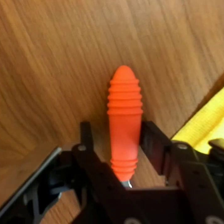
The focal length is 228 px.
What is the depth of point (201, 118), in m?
0.164
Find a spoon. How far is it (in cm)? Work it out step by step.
Location: (125, 123)
Edge pixels: (121, 66), (130, 180)
Span in the image = √((130 - 121)² + (180 - 66)²) = 114 px
Actual span ≈ 8.3 cm
Depth = focal length · actual span / span in the image = 228 · 8.3 / 114 = 16.6 cm
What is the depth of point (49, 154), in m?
0.119
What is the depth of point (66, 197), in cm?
19.6
